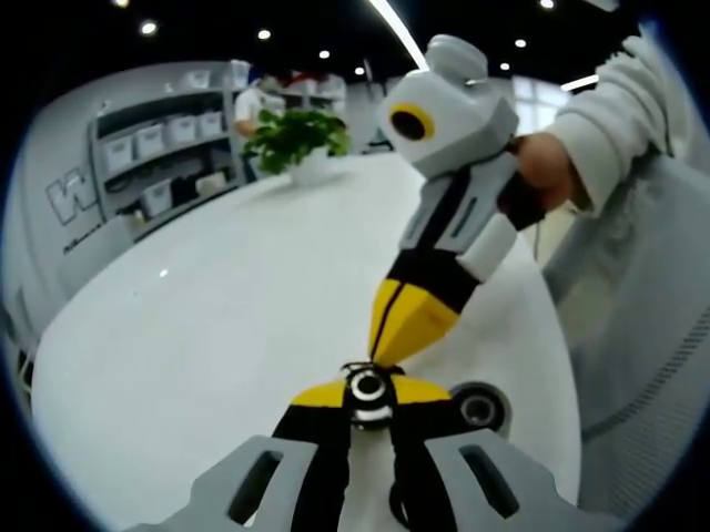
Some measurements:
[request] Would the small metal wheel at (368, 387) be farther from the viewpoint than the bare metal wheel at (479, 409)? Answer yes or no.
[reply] Yes
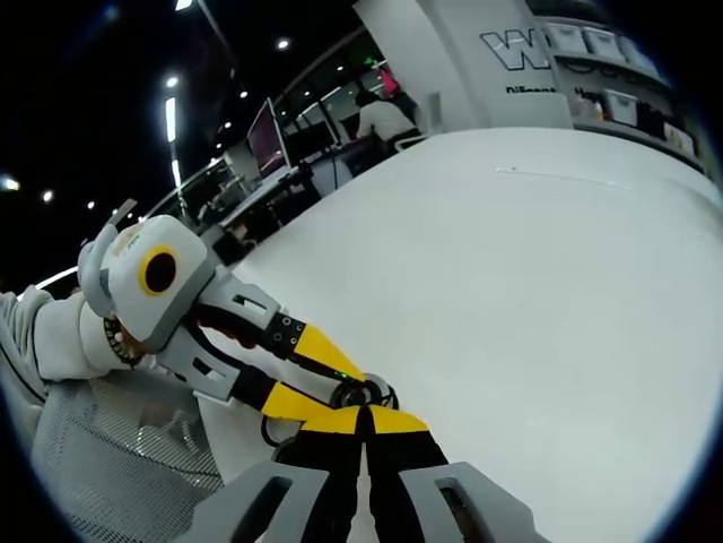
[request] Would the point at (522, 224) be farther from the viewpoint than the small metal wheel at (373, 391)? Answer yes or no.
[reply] Yes
